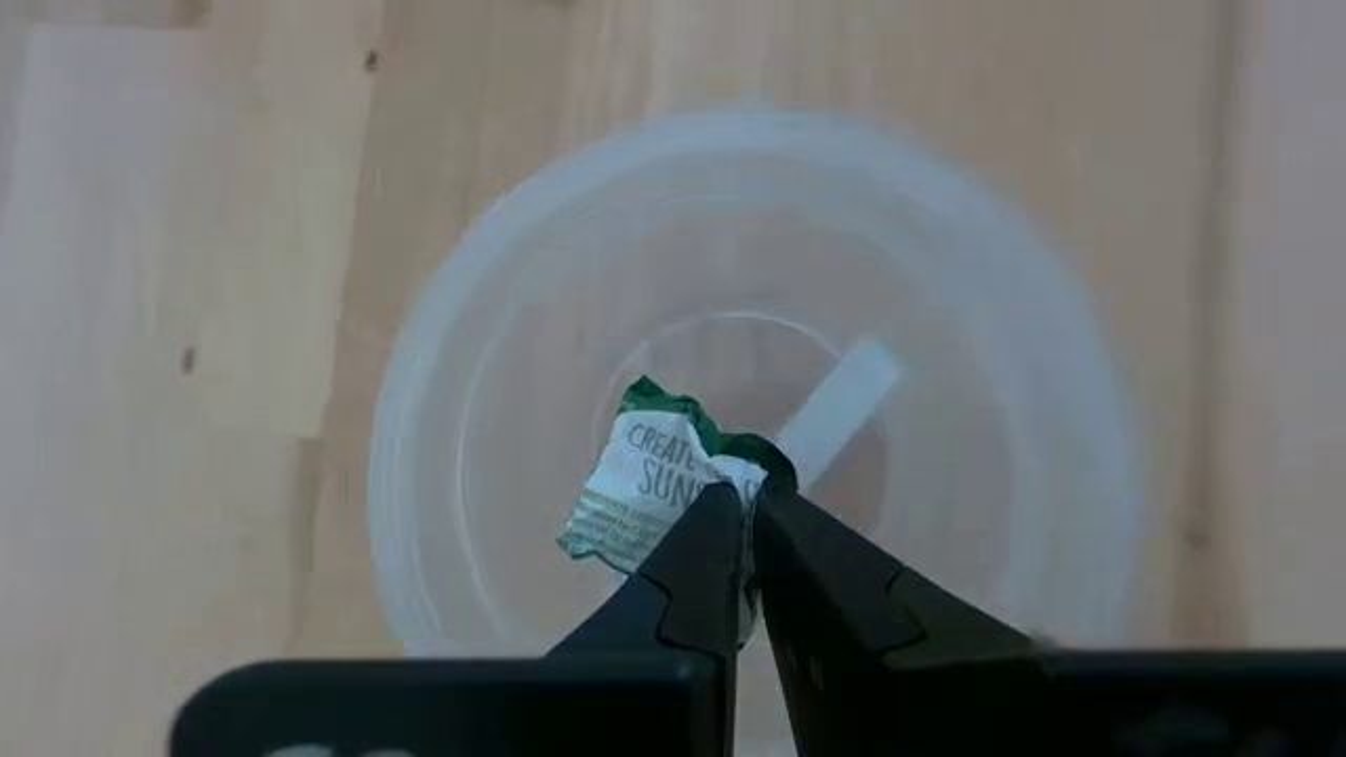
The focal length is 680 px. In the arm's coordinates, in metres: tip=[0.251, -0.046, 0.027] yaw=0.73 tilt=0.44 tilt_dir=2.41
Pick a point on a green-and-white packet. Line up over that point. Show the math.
Green-and-white packet: at (646, 482)
Where the gripper would land: (734, 490)
Offset right in the image ~ -0.015 m
Offset up in the image ~ 0.004 m
Image right, in the arm's axes = (cos(yaw), sin(yaw)) = (cos(0.73), sin(0.73)) = (0.745, 0.667)
Image up, in the arm's axes = (-sin(yaw), cos(yaw)) = (-0.667, 0.745)
Move = offset right * image right + offset up * image up = -0.015 * (0.745, 0.667) + 0.004 * (-0.667, 0.745) = (-0.014, -0.007) m
Target = tip + move = (0.251, -0.046) + (-0.014, -0.007) = (0.237, -0.053) m
Distance to move = sqrt((-0.014)**2 + (-0.007)**2) = 0.016 m
Lined up before the move (within 0.02 m)? 0.016 < 0.02, so yes
